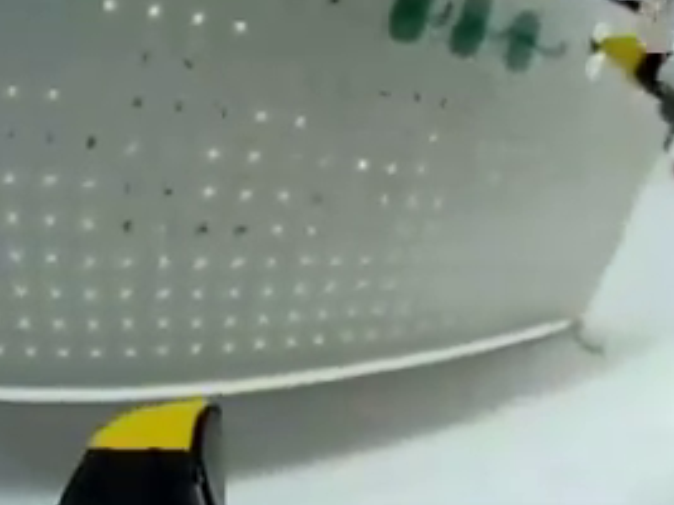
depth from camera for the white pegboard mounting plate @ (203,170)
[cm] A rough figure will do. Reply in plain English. Maybe 32 cm.
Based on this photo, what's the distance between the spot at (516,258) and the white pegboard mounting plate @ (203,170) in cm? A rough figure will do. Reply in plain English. Just about 31 cm.
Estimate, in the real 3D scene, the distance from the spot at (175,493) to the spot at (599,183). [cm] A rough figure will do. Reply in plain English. That's roughly 51 cm.
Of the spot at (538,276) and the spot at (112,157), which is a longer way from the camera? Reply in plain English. The spot at (538,276) is further.
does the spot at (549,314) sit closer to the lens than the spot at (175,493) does no
